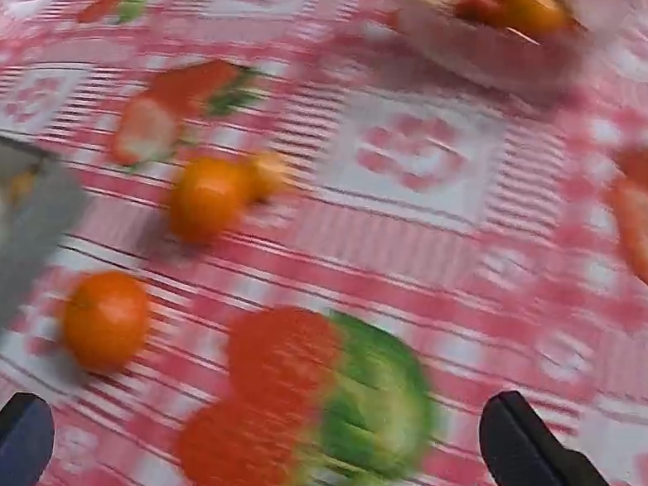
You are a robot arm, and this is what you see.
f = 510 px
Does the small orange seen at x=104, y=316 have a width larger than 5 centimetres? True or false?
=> false
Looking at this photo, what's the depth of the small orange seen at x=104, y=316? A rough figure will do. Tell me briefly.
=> Looks like 17 centimetres.
